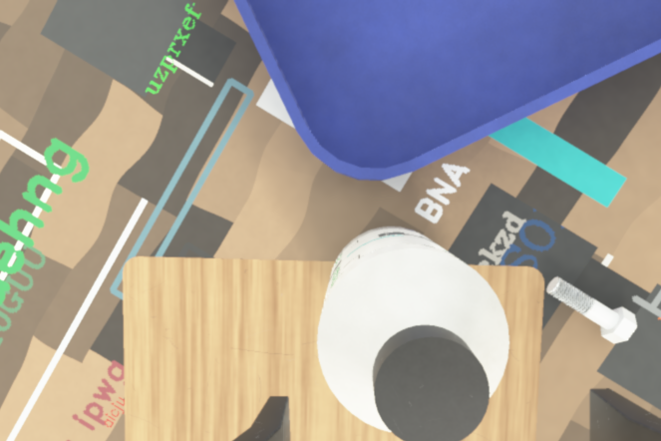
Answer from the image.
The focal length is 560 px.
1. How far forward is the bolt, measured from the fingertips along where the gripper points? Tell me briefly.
0.15 metres along the approach axis.
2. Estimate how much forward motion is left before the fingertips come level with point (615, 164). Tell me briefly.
Roughly 0.16 metres.
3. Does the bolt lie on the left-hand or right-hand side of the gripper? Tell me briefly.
I'm going with right.
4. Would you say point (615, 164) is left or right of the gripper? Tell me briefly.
Hmm, right.
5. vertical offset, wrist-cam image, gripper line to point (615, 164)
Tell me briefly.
Looks like 0.07 metres up.
